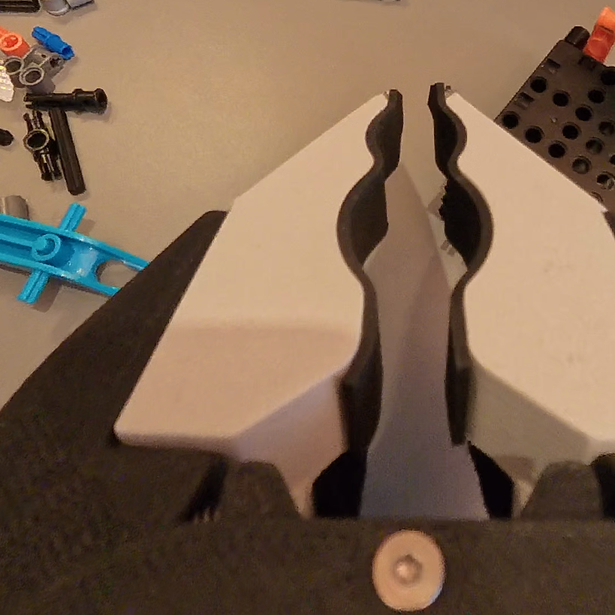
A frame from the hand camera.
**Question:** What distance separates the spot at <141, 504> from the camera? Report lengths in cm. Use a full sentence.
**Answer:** The spot at <141, 504> has a depth from the camera of 6.8 centimetres.

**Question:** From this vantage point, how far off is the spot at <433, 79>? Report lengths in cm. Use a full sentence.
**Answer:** The spot at <433, 79> has a depth from the camera of 19.5 centimetres.

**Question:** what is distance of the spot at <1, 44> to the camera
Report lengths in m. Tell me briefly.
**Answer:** The spot at <1, 44> is at a depth of 0.203 metres.

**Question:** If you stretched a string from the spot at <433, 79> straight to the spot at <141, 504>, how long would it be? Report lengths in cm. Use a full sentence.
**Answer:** A straight line from the spot at <433, 79> to the spot at <141, 504> would be 17.0 centimetres long.

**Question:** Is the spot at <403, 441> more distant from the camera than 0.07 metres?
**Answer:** Yes

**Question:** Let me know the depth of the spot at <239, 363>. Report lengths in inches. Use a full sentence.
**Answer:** Seen from the camera, the spot at <239, 363> lies at a depth of 3.0 inches.

